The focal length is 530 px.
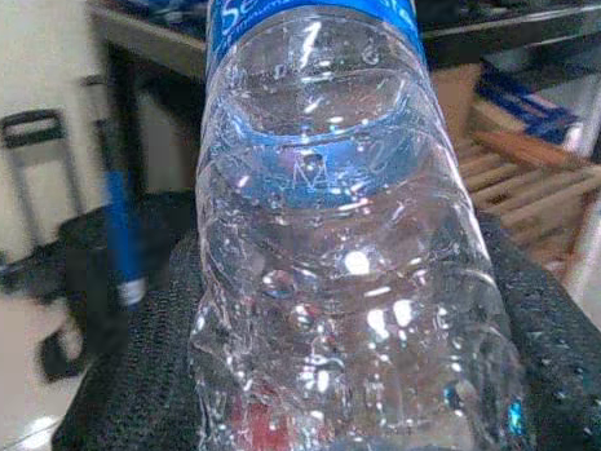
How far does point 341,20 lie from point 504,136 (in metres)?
0.982

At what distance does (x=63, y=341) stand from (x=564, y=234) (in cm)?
101.4

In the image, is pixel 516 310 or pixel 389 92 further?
pixel 389 92

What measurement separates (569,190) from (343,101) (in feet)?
3.021

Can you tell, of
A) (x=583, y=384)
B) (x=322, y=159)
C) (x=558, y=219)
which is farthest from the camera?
(x=558, y=219)

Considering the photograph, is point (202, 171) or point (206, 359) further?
point (202, 171)

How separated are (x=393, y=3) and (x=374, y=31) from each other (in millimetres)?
11

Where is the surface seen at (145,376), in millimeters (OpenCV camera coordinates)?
(-19, 18, 64)

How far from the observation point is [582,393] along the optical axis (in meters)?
0.060

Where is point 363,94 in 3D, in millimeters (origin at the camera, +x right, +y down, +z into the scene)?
(11, -23, 90)

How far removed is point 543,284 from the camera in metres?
0.071

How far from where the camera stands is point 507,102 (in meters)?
1.146

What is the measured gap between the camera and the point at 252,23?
0.101 m

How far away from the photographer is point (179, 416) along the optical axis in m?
0.062

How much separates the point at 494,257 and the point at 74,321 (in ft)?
3.691

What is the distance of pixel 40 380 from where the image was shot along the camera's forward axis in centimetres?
102.4

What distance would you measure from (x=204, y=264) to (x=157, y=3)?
3.297 ft

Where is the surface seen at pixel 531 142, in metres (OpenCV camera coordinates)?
(0.433, -0.155, 0.973)

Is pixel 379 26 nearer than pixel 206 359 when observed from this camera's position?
No

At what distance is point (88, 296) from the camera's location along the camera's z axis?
941 mm

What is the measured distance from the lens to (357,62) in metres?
0.094

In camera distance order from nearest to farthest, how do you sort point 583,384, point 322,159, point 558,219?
1. point 583,384
2. point 322,159
3. point 558,219

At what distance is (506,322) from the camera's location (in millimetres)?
67
